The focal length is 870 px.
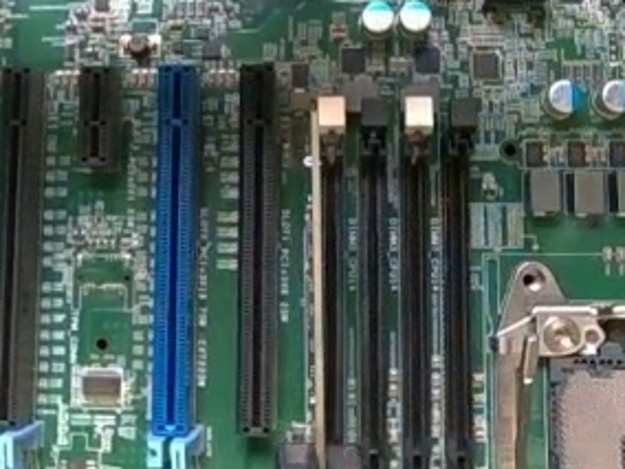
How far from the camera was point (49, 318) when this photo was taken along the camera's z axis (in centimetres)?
21.9

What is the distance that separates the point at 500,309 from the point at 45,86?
12.9 cm

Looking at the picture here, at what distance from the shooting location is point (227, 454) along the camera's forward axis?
0.715ft

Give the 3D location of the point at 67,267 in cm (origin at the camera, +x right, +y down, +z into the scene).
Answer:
(-6.3, 0.8, 22.0)

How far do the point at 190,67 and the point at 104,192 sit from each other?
0.039m

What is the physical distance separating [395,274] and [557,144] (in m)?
0.052

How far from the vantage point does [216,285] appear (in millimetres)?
219

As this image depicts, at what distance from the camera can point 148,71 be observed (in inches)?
8.70

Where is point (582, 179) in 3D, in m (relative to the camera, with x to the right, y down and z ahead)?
(0.065, -0.014, 0.215)

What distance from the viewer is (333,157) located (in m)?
0.212

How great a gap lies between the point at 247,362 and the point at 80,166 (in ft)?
0.214

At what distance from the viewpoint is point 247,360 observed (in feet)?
0.699

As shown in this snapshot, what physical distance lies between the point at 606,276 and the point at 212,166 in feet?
0.332

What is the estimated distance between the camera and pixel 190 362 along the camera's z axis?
217 mm

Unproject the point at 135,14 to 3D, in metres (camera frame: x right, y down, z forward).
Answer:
(-0.047, -0.058, 0.222)

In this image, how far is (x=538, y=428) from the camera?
0.217m

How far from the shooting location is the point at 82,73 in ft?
0.700

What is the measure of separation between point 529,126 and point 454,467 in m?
0.085
